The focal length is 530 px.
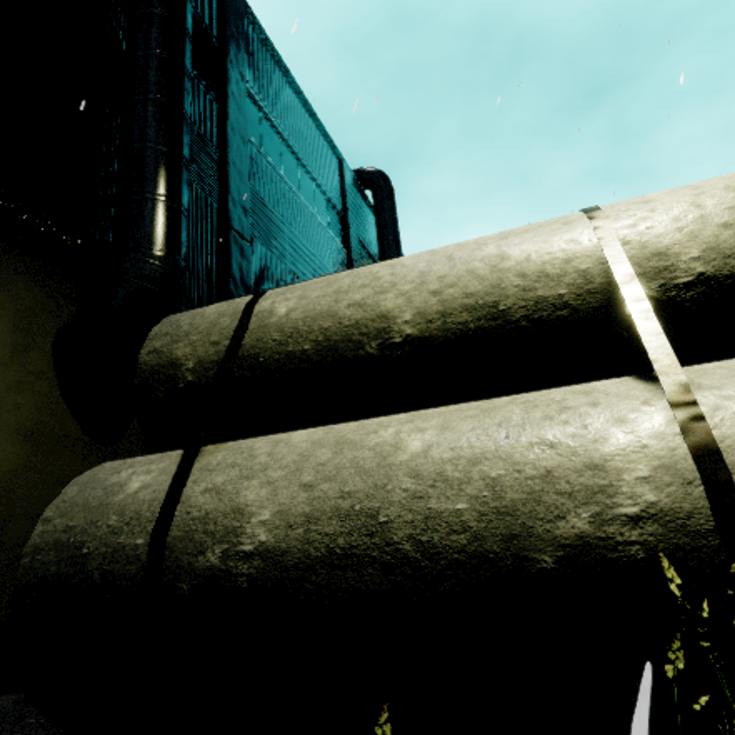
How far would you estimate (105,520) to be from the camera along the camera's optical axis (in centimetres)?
368

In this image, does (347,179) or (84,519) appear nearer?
(84,519)

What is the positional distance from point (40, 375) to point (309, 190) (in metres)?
12.4

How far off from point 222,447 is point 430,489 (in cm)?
184

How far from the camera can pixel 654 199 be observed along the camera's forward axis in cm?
417

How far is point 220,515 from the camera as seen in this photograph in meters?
3.36

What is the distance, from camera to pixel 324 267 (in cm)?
1693

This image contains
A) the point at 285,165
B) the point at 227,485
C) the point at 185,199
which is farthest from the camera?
the point at 285,165

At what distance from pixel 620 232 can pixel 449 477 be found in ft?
7.86

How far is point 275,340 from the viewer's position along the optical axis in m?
4.68

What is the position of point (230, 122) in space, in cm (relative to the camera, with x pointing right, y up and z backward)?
(-315, 566, -1213)

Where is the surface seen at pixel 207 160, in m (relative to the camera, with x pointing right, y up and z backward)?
(-3.42, 4.42, -11.25)

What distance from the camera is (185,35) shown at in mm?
8267

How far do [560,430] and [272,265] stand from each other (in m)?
11.3

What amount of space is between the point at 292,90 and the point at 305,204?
4067 millimetres

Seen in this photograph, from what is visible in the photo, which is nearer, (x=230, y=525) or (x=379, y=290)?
(x=230, y=525)

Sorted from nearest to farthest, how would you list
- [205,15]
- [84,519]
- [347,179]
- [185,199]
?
[84,519], [185,199], [205,15], [347,179]

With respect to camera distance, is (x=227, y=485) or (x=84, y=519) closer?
(x=227, y=485)

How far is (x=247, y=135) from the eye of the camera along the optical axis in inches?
506

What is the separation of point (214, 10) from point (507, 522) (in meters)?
14.6

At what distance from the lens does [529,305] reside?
3.99 m

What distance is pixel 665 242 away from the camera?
12.5 ft

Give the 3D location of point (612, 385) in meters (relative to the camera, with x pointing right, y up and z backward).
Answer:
(1.48, -0.11, -3.24)
